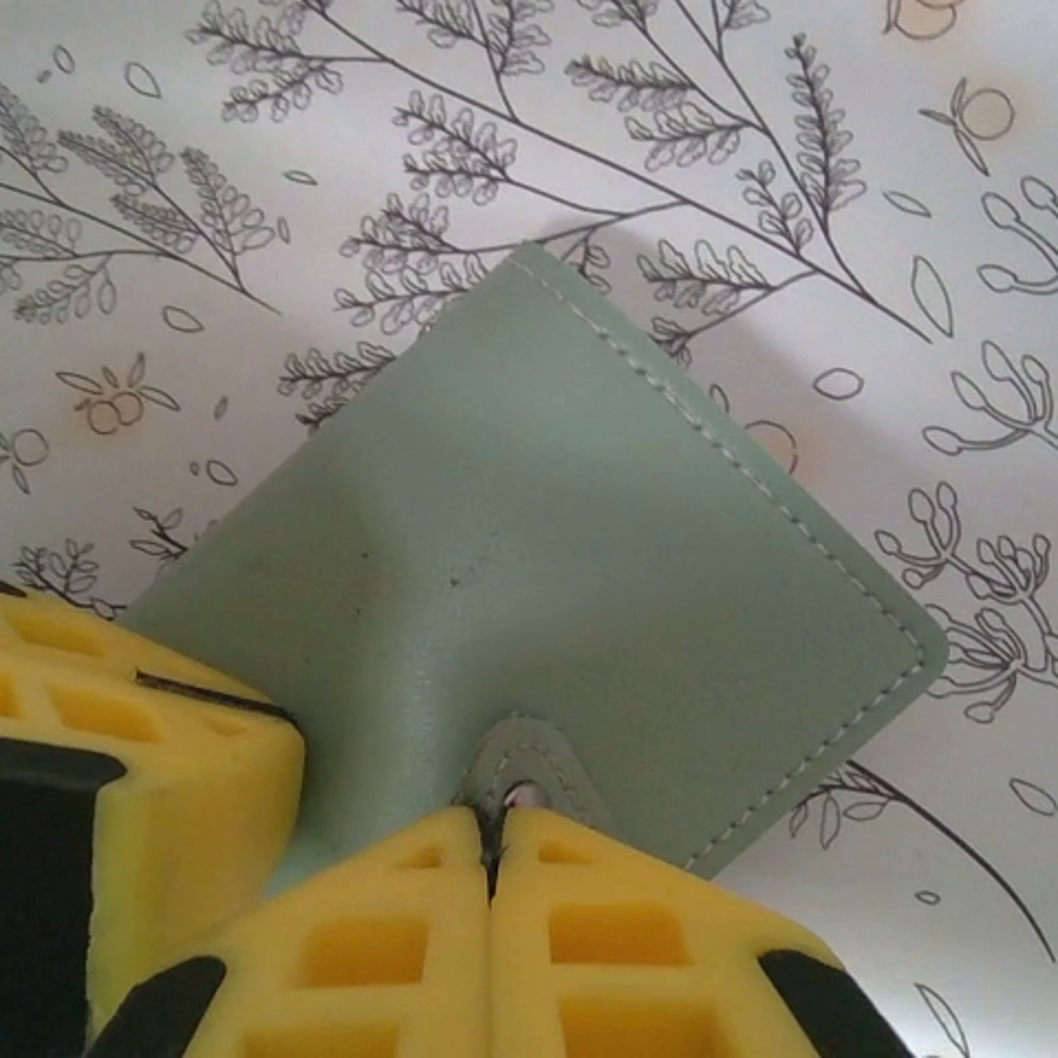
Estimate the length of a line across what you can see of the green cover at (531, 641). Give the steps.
Real size ≈ 7.4 cm
Opposite edges: (294, 862), (748, 441)
Size in pixels = √((748 − 294)² + (862 − 441)²) = 619 px
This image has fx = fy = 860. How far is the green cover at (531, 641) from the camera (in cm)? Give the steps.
Depth = focal length × real size / size in pixels = 860 × 7.4 / 619 = 10.3 cm
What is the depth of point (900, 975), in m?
0.117
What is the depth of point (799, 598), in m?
0.097
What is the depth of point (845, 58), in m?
0.118
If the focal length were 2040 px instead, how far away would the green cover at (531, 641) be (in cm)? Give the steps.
Depth = focal length × real size / size in pixels = 2040 × 7.4 / 619 = 24.4 cm
